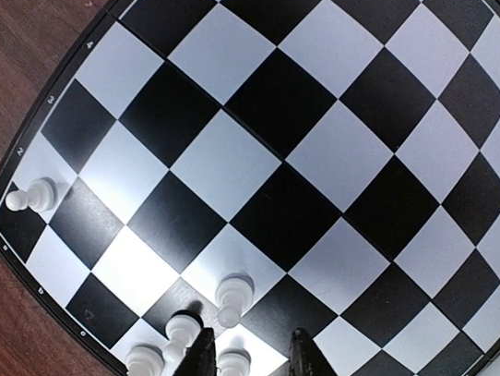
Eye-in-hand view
How far left/right must the TCP travel to sit in line with the small white plastic pawn at (x=183, y=330), in centimeters? Count right as positive.
-2.9
Please tell me the depth of the small white plastic pawn at (x=183, y=330) as seen from the camera. (Unit: centimeters)
11.9
